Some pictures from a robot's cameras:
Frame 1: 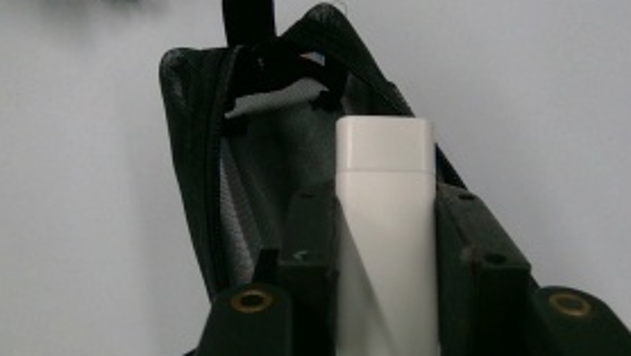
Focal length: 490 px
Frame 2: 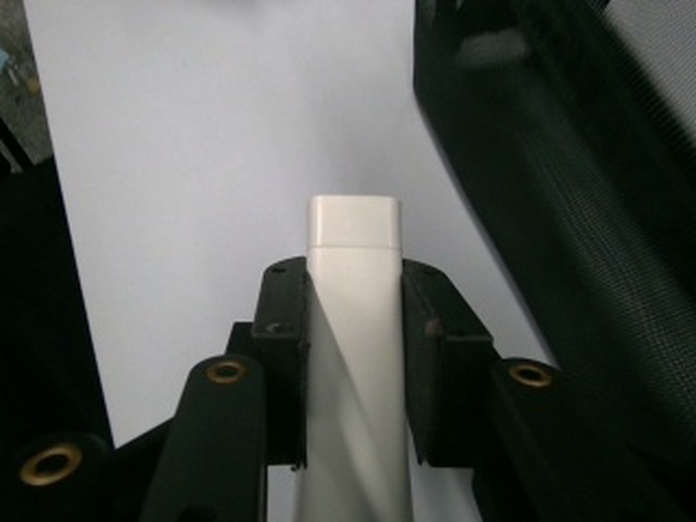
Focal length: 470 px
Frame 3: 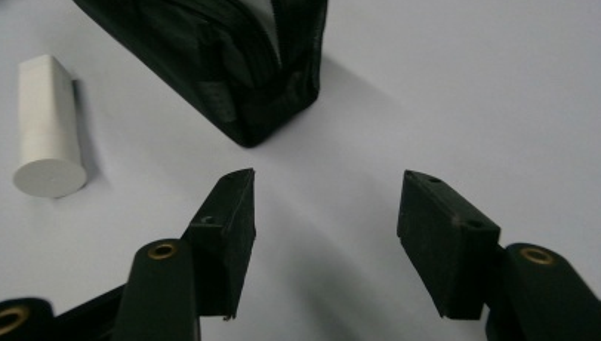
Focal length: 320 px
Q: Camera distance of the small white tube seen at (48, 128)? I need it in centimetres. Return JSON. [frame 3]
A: {"answer_cm": 15.1}
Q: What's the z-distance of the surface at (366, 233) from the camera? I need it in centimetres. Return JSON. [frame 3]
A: {"answer_cm": 13.6}
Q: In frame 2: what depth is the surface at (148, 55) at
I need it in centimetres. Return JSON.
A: {"answer_cm": 18.4}
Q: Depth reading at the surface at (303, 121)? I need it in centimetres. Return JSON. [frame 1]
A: {"answer_cm": 21.3}
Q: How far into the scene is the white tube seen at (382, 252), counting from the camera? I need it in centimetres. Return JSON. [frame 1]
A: {"answer_cm": 9.6}
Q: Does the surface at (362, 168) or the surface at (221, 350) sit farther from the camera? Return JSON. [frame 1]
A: {"answer": "surface at (362, 168)"}
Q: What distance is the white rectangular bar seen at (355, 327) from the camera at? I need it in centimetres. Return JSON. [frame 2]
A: {"answer_cm": 10.4}
